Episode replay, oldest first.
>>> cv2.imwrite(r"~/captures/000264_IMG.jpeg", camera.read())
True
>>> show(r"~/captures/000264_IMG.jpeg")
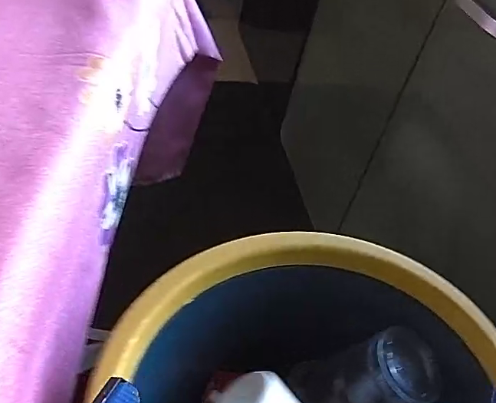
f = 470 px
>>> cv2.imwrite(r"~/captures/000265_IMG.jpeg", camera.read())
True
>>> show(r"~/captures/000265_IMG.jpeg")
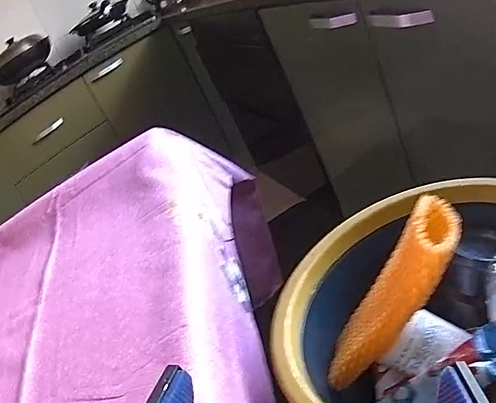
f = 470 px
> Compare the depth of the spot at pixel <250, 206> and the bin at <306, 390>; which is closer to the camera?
the bin at <306, 390>
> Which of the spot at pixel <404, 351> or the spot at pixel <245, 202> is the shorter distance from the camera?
the spot at pixel <404, 351>
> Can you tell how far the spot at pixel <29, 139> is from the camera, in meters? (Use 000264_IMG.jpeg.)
0.222 m
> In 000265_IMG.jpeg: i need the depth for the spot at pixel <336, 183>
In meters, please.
1.242 m
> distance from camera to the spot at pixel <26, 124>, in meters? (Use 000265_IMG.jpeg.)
1.738 m
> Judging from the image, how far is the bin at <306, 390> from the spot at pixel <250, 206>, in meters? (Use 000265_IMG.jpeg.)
0.443 m
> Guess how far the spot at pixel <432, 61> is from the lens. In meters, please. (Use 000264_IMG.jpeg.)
0.623 m
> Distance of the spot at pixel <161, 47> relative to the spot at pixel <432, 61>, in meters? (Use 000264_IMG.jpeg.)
0.456 m
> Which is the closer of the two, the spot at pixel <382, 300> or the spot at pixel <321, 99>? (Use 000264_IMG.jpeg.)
the spot at pixel <382, 300>
